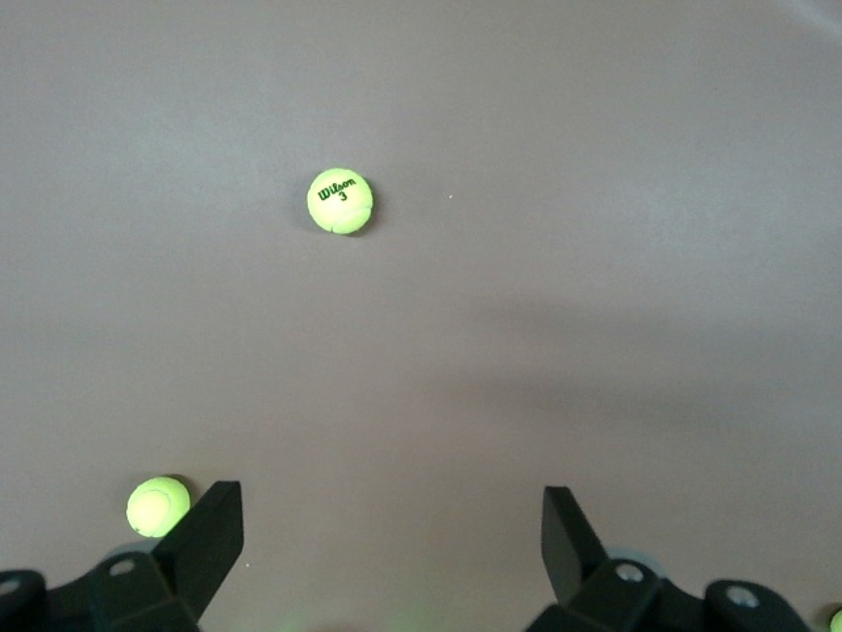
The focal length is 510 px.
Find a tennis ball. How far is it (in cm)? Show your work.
Pixel: (340, 200)
Edge pixels: (317, 177), (363, 224)
Size in pixels = √((363 − 317)² + (224 − 177)²) = 66 px
Actual size ≈ 6.7 cm
Depth = focal length × actual size / size in pixels = 510 × 6.7 / 66 = 51.8 cm
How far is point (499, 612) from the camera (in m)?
0.68
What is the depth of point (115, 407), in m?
0.61
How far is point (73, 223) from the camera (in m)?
0.57
